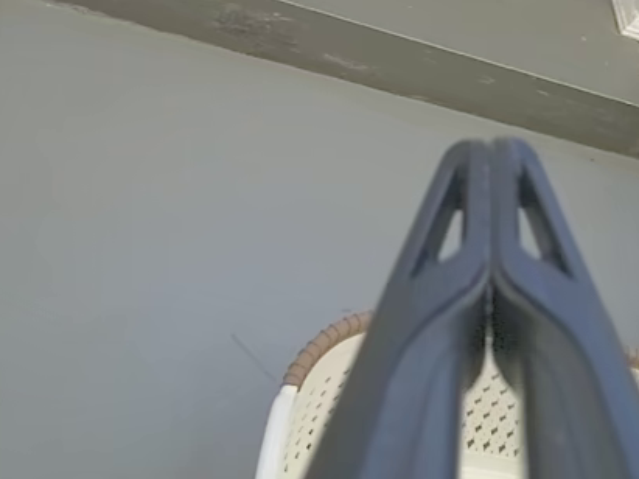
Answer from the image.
### What's the z-distance of the spot at (x=184, y=145) from the camera?
1) 0.670 meters 2) 0.952 meters 3) 0.472 meters 4) 1.352 meters
1

### If I drew a straight line from the spot at (x=383, y=146) to the spot at (x=136, y=98), how long would it be?
1) 0.101 meters 2) 0.068 meters 3) 0.150 meters 4) 0.223 meters
4

### What is the distance between the spot at (x=145, y=157) and the spot at (x=184, y=145), measured point to point?
1) 0.019 meters 2) 0.113 meters 3) 0.034 meters 4) 0.062 meters
3

### What depth does the camera see the spot at (x=336, y=218) at?
1) 0.243 meters 2) 0.666 meters 3) 0.402 meters
2

### Find the distance between the spot at (x=322, y=151) and the camera.
1) 0.700 meters 2) 0.998 meters 3) 1.424 meters 4) 2.032 meters
1

### Report the depth value at the spot at (x=611, y=72).
1) 1.616 meters 2) 0.759 meters
2

